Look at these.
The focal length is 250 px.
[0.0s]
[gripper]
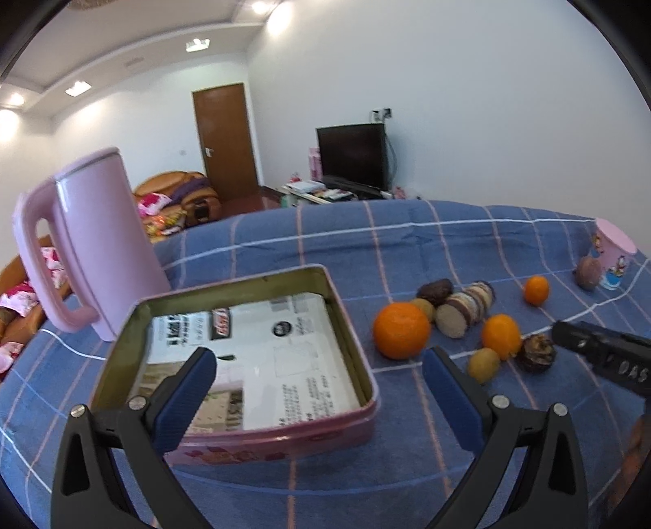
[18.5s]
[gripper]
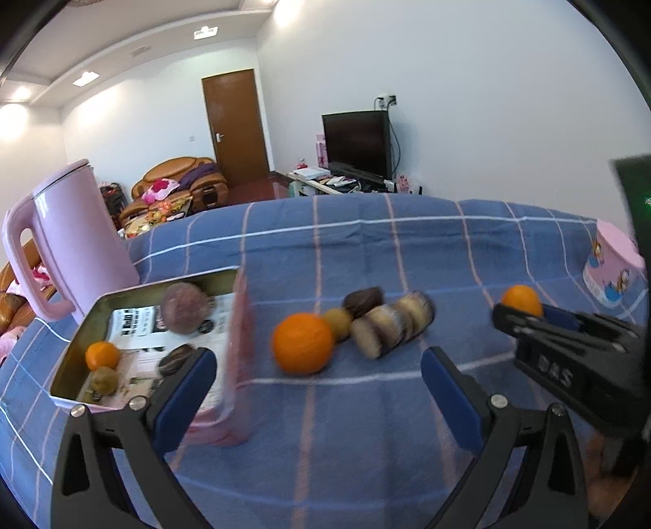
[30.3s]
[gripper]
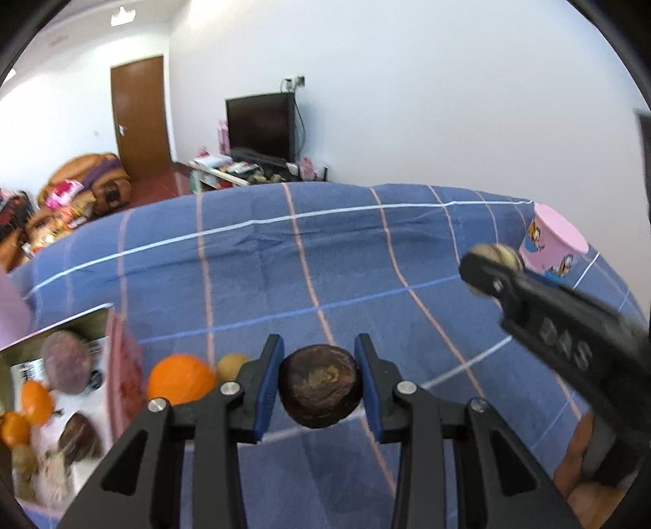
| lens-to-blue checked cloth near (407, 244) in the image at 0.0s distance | 28.3 cm |
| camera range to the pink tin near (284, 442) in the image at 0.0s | 11.0 cm |
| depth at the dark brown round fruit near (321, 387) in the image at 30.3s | 9.3 cm |
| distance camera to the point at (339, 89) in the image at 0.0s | 158.2 cm |
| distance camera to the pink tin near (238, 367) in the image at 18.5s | 15.5 cm |
